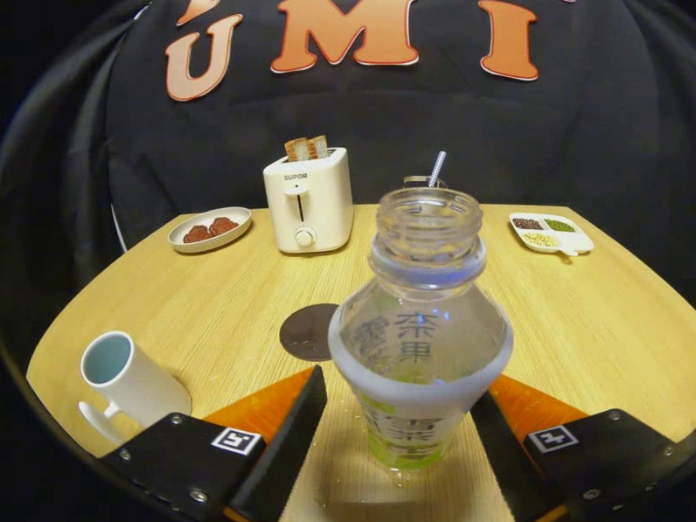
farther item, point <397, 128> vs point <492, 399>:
point <397, 128>
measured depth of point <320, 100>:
55 cm
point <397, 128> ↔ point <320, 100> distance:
19 cm
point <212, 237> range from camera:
52 cm
